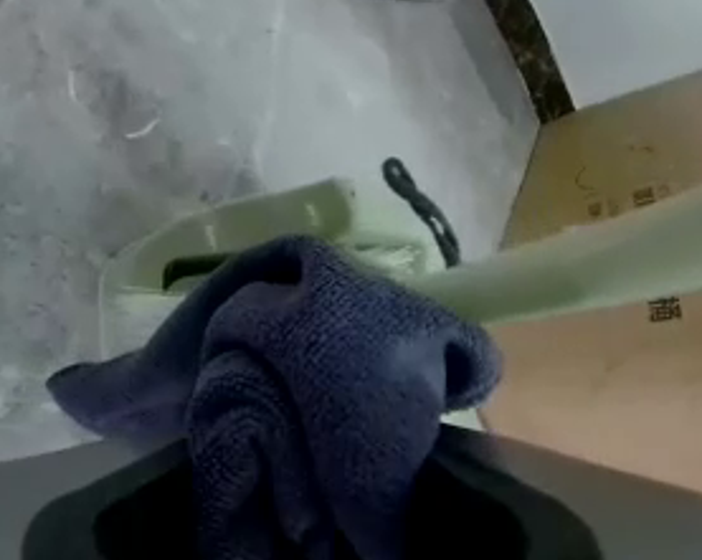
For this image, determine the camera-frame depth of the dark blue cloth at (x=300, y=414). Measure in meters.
approx. 0.072 m

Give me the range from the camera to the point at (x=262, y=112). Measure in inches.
approx. 9.4 in

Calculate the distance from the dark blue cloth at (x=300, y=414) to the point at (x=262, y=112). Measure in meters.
approx. 0.221 m

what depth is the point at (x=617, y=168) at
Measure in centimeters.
approx. 49.5 cm

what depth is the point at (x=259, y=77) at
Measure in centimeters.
approx. 24.0 cm

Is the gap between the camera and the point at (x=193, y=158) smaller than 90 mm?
no

